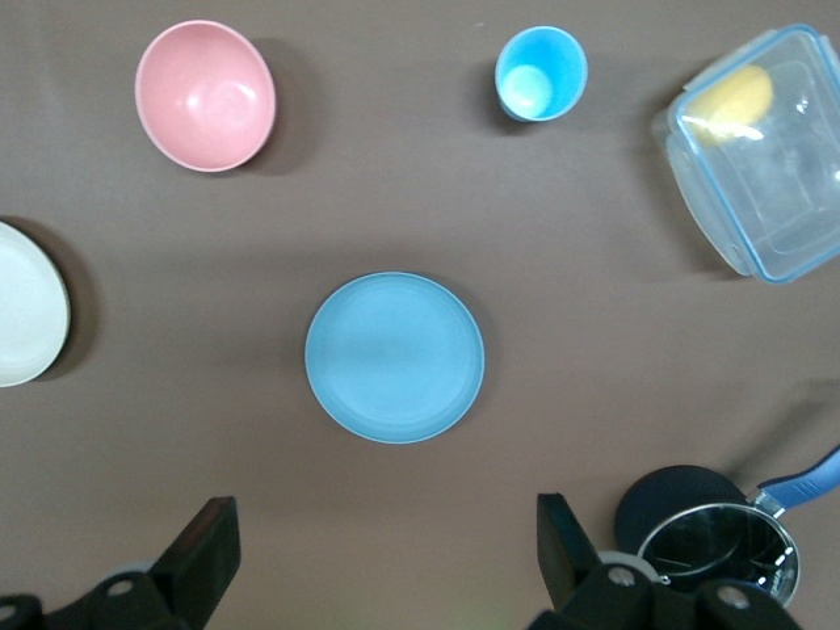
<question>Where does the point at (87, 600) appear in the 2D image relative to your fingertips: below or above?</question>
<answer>Below.</answer>
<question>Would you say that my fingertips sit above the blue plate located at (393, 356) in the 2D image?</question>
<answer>No.</answer>
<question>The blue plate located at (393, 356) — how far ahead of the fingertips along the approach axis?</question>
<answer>Roughly 420 mm.</answer>
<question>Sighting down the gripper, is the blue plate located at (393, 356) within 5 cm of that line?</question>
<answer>Yes</answer>
